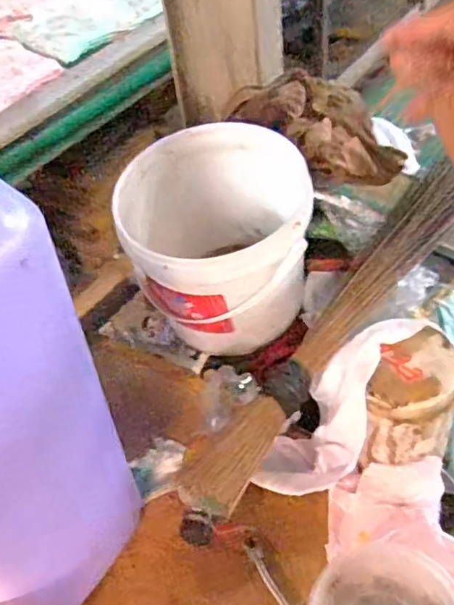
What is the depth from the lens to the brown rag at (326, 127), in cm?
75.8
